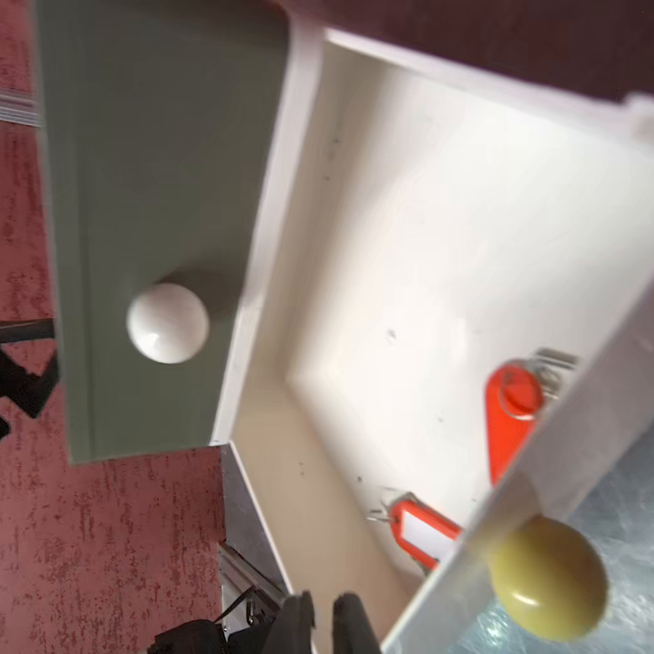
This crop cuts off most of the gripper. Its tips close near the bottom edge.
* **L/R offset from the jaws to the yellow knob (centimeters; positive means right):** +6.0
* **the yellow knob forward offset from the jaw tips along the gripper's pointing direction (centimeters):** 1.7
